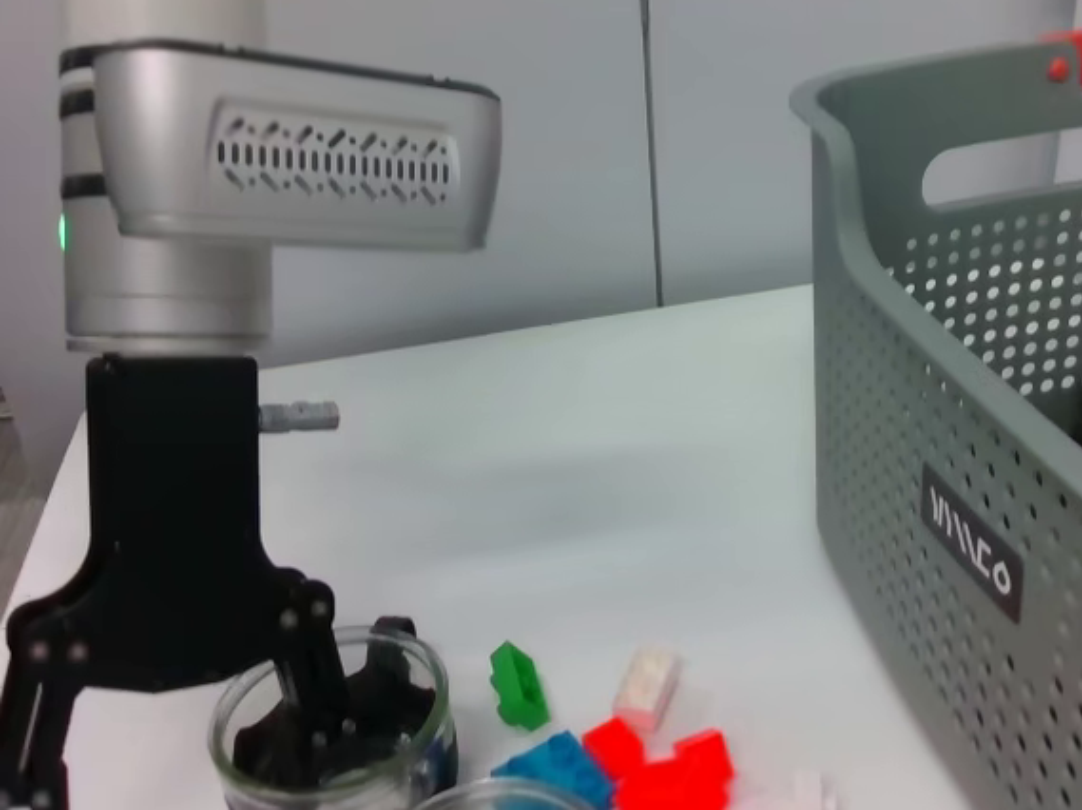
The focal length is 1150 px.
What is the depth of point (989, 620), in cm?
33.1
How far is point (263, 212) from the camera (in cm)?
30.0
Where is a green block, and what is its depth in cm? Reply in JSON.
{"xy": [514, 672], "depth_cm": 42.6}
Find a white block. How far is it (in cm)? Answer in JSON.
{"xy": [649, 685], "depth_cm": 42.3}
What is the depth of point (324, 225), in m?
0.307
